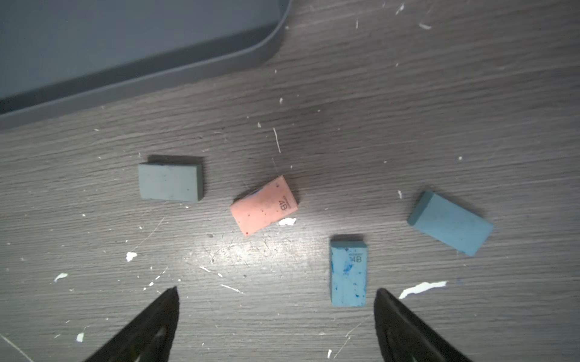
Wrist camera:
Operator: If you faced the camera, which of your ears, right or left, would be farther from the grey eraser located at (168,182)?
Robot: left
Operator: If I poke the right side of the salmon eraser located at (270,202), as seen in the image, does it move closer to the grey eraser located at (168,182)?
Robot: yes
